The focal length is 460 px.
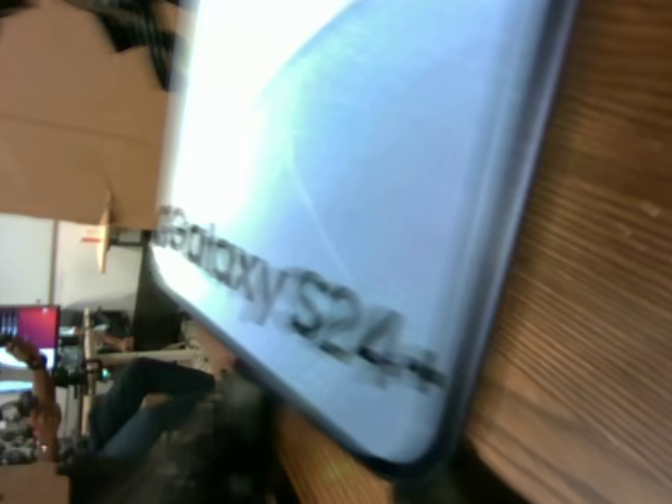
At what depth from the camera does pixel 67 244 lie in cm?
341.1

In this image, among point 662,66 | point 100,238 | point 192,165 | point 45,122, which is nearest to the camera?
point 192,165

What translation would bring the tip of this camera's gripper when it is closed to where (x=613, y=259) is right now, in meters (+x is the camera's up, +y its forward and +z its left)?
(0.032, 0.068, -0.101)

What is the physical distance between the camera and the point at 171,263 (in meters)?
0.09

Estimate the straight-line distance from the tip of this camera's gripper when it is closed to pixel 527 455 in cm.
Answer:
13.2

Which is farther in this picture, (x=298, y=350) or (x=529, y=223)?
(x=529, y=223)

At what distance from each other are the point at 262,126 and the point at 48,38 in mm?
742

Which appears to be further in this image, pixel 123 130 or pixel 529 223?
pixel 123 130

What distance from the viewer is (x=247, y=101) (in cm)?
7.2

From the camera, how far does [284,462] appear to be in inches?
14.63

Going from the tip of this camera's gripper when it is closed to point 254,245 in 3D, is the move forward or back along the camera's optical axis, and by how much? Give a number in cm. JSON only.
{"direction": "back", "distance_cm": 2.7}

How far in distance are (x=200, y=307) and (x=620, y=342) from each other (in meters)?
0.15

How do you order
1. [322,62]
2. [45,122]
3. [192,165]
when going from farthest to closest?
[45,122]
[192,165]
[322,62]

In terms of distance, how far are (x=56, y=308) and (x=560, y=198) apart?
303.9 centimetres

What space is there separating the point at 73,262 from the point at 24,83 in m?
3.24

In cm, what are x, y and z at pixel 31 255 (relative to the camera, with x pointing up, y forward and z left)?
(-2.7, 336.4, 230.2)

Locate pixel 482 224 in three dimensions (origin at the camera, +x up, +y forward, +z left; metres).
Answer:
(0.003, 0.043, -0.014)

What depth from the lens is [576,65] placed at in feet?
0.59

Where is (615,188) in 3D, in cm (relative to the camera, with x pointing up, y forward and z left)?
(2.3, 16.4, -10.0)

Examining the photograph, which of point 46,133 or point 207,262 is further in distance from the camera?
point 46,133

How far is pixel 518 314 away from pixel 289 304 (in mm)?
158

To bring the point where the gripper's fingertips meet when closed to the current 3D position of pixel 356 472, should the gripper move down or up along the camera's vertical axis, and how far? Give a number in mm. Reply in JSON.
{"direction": "down", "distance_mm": 105}

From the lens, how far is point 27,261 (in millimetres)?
3361

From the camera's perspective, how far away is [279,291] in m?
0.06

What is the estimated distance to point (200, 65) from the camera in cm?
8.5

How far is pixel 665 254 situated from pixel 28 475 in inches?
13.52

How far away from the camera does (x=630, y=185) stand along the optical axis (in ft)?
0.52
